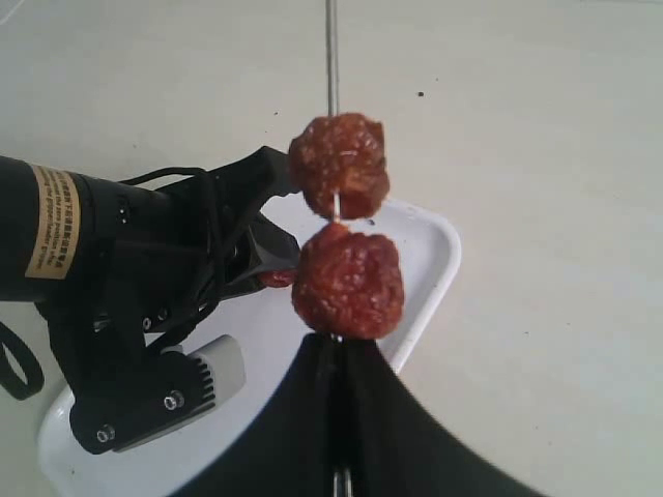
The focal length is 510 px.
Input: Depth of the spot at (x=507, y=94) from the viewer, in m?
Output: 0.352 m
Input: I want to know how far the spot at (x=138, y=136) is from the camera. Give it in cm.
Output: 47.9 cm
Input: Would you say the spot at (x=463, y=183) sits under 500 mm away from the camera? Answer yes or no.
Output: yes
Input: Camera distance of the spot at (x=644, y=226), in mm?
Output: 274 mm
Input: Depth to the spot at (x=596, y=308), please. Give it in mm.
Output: 262 mm
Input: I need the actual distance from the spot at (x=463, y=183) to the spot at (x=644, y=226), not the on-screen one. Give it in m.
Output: 0.102 m
